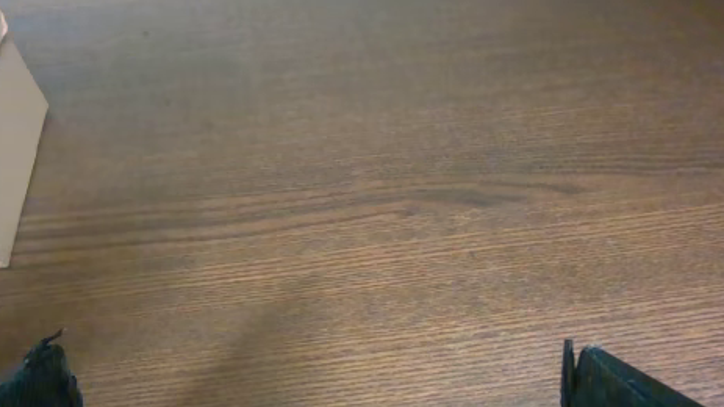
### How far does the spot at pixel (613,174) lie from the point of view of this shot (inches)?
11.8 in

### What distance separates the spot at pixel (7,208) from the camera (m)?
0.259 m

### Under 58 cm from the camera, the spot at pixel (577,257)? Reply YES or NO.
YES

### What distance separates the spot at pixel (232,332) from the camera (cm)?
23.2 cm

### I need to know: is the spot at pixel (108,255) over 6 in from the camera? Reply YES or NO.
YES

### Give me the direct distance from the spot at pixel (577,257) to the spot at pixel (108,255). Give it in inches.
9.5 in

